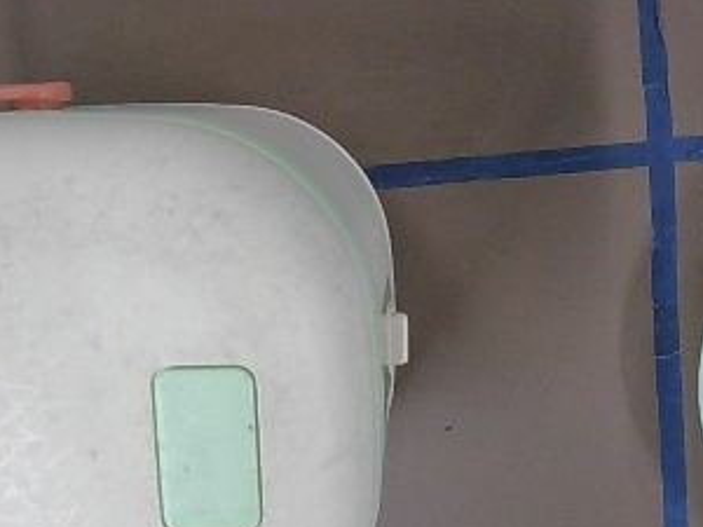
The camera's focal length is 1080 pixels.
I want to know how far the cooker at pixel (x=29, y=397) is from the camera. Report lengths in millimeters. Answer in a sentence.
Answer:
Measured from the camera, the cooker at pixel (x=29, y=397) is 276 millimeters away.
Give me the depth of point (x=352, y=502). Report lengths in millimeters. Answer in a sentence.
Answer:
The estimated depth of point (x=352, y=502) from the camera is 286 millimeters.
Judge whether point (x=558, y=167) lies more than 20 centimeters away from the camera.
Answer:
yes
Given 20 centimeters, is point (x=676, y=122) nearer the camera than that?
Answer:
no
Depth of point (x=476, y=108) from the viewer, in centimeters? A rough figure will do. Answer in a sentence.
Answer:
Point (x=476, y=108) lies at roughly 43 centimeters from the camera.
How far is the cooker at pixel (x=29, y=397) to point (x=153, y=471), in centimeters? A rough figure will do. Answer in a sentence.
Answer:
Going straight from the cooker at pixel (x=29, y=397) to point (x=153, y=471) covers 4 centimeters.
